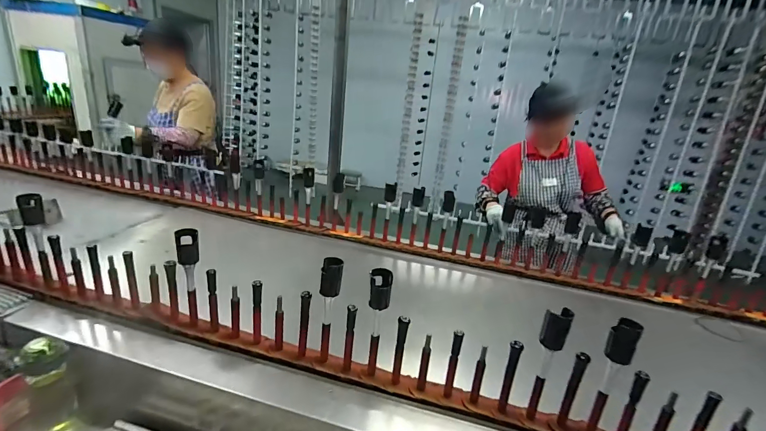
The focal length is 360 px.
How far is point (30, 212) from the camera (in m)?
0.832
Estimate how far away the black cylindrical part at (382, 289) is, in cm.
66.6
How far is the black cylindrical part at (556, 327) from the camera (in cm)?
62.5
